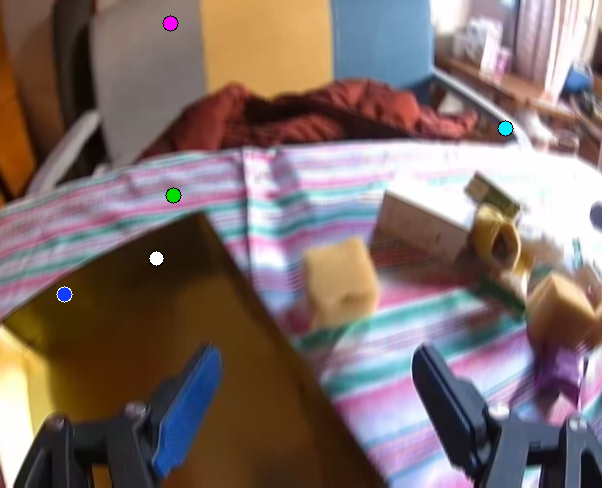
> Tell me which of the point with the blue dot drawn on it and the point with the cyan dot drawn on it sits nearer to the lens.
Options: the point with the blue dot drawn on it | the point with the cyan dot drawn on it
the point with the blue dot drawn on it
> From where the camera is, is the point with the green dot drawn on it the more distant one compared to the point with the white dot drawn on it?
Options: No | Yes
Yes
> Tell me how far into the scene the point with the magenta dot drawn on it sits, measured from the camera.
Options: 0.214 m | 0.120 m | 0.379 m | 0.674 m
0.674 m
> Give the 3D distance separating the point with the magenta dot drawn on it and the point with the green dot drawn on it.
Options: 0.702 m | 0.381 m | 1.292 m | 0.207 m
0.702 m
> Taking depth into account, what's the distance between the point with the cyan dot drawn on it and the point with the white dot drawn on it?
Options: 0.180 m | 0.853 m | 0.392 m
0.853 m
